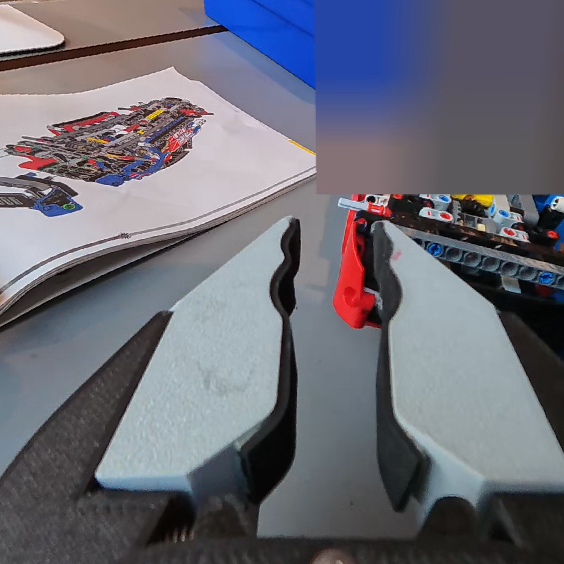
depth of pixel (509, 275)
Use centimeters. 16.8 centimeters
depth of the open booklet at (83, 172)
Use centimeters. 28.4 centimeters
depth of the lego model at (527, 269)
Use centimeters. 16.7 centimeters
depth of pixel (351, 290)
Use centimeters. 18.1 centimeters
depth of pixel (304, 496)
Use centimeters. 17.3 centimeters
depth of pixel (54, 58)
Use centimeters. 42.8 centimeters
